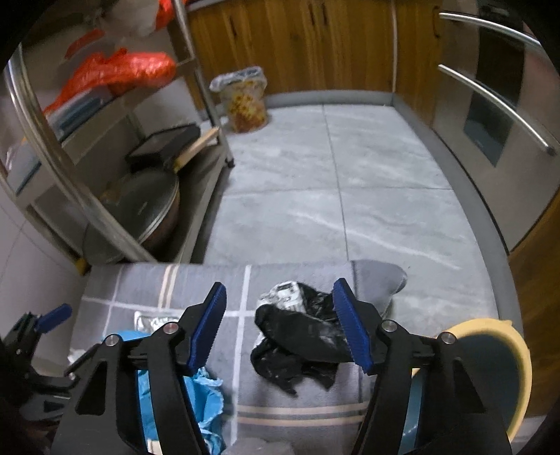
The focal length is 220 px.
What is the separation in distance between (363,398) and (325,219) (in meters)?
0.49

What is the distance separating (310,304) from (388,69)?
4.227 feet

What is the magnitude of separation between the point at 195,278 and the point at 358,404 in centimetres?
26.1

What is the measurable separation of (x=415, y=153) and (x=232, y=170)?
76.2 centimetres

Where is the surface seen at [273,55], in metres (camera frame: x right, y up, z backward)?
(-0.039, 0.928, -0.861)

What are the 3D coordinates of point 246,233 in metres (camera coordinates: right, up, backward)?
(-0.100, -0.007, -0.616)

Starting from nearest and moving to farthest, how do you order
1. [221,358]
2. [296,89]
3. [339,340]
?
[339,340], [221,358], [296,89]

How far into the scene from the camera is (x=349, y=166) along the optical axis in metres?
0.73

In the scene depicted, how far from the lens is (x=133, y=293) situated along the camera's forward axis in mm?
280

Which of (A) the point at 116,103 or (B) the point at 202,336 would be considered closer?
(B) the point at 202,336

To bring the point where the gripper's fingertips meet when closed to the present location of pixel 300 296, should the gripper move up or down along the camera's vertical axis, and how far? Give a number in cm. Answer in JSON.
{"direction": "down", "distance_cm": 2.7}

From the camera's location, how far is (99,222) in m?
0.24

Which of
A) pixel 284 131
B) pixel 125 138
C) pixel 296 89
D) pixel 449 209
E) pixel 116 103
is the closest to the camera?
pixel 116 103

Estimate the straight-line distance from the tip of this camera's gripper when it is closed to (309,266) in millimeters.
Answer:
140

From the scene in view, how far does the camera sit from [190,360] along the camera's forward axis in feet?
0.20

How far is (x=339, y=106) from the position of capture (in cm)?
106.9

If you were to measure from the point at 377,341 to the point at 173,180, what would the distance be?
0.52m

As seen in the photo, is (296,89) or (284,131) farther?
(296,89)

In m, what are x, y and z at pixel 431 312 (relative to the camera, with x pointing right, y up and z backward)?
(0.355, -0.191, -0.391)

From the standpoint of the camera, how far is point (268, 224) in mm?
623

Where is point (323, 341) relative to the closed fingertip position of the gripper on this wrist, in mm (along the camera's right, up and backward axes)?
(30, -44, -11)

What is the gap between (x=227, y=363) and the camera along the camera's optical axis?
0.688 feet

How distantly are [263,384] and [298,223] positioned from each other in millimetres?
463

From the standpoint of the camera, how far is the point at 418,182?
2.081 feet

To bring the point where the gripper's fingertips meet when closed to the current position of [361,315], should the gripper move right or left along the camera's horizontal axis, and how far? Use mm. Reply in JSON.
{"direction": "right", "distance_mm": 33}

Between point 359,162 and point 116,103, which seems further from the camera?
point 359,162

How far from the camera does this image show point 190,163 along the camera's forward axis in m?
0.69
